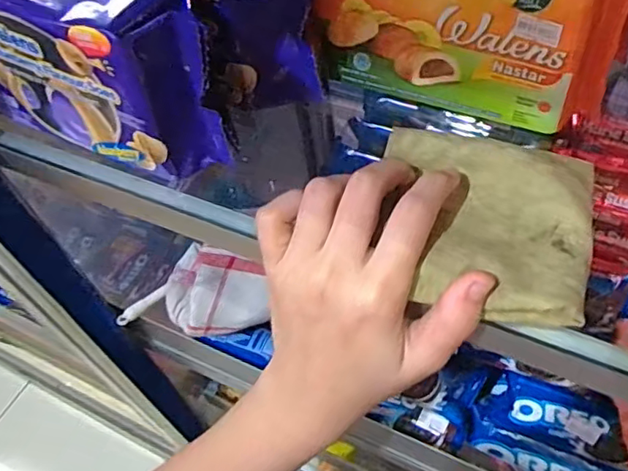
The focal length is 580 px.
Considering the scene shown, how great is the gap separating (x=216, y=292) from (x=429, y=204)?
261 mm

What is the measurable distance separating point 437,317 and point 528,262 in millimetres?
45

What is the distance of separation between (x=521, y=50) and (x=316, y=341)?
170 mm

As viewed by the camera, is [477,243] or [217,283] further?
[217,283]

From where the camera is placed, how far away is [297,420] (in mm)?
281

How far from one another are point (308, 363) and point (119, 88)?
155mm

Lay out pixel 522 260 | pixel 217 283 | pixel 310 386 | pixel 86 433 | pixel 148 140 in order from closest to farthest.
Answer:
pixel 522 260 → pixel 310 386 → pixel 148 140 → pixel 217 283 → pixel 86 433

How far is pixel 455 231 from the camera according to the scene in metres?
0.258

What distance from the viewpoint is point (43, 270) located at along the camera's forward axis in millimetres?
447

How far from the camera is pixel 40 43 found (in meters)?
0.282

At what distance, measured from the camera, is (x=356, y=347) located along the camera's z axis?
247 millimetres

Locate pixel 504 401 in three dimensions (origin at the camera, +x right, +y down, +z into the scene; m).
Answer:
(0.140, 0.122, 0.421)

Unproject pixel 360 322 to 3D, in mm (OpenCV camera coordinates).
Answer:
(20, 36, 240)

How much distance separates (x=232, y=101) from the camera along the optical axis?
13.18 inches

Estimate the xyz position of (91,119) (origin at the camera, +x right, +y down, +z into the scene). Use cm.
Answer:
(-11.7, -6.1, 31.1)

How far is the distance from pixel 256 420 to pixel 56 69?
0.659ft

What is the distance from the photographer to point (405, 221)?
239 millimetres

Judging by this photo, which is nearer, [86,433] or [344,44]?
[344,44]

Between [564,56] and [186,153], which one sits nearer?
[564,56]

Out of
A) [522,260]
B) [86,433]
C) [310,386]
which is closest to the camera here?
[522,260]

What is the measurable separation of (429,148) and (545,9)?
0.079 meters

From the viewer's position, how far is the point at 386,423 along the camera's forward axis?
450 millimetres

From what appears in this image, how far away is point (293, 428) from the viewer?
0.285 m
